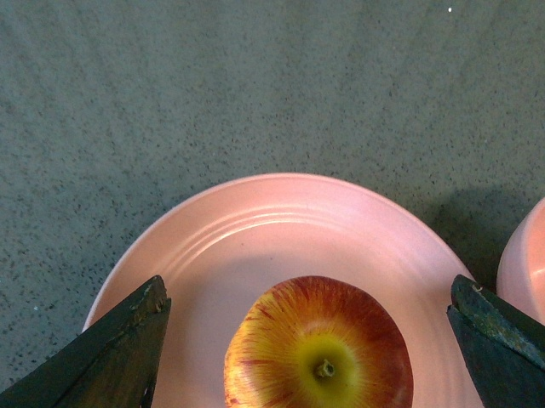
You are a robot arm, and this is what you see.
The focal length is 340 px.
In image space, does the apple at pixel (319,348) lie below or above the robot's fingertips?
Below.

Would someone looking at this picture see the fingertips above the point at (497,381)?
Yes.

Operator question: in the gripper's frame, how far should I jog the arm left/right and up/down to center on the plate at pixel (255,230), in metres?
0.019 m left / 0.045 m down.

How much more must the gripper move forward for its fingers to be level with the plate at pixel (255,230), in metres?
0.094 m.

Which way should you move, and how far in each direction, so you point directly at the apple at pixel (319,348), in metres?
0.008 m right / 0.032 m down.

